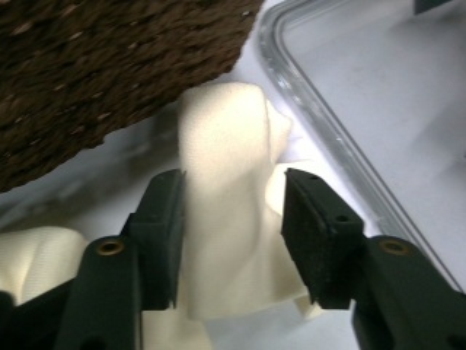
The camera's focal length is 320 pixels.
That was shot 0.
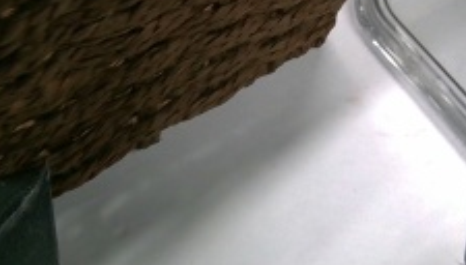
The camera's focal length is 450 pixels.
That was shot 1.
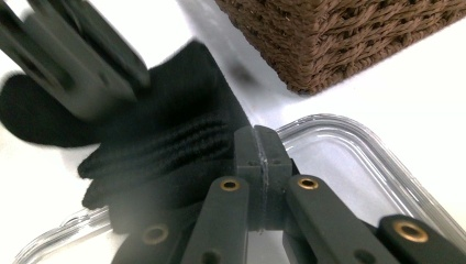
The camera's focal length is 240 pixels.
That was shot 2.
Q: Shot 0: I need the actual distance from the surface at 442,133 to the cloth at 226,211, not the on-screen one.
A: ~15.4 centimeters
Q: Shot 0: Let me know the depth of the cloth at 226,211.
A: ~10.5 centimeters
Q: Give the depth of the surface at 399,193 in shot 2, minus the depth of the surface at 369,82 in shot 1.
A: -6.4 centimeters
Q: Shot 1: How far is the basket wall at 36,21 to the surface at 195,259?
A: ~8.7 centimeters
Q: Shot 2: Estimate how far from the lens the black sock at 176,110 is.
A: ~9.0 centimeters
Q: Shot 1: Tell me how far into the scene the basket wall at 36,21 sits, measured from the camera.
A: ~7.9 centimeters
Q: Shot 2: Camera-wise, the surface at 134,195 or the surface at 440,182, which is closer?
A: the surface at 134,195
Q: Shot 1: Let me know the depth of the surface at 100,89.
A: ~11.6 centimeters
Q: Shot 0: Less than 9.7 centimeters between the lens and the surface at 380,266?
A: yes
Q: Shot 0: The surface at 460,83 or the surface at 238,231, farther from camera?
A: the surface at 460,83
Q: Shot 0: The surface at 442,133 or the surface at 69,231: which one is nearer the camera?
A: the surface at 69,231
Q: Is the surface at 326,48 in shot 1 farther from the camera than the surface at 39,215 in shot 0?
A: yes
